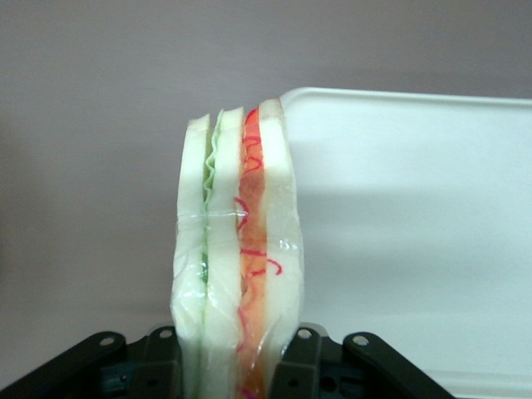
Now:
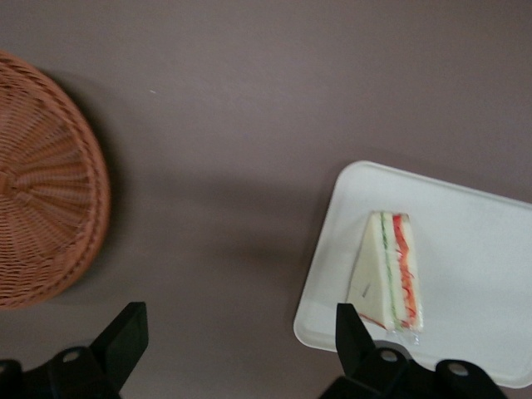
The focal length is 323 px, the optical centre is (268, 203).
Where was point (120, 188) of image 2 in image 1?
out of view
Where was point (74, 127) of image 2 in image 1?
out of view
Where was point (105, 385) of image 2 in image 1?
on the gripper
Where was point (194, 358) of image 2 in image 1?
out of view
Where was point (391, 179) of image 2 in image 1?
[353, 112]
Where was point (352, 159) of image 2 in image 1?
[287, 94]
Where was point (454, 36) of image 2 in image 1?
out of view
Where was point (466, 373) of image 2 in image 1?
on the gripper
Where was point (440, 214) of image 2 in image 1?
[447, 153]
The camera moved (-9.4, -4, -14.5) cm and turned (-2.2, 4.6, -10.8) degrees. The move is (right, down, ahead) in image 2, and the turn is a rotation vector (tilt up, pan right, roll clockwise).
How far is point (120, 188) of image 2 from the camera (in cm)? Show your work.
Same point in image 1: out of view, so can't triangulate
Depth by eye ≈ 40.0 cm
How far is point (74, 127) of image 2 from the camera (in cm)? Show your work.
Same point in image 1: out of view, so can't triangulate
Depth by eye ≈ 33.1 cm
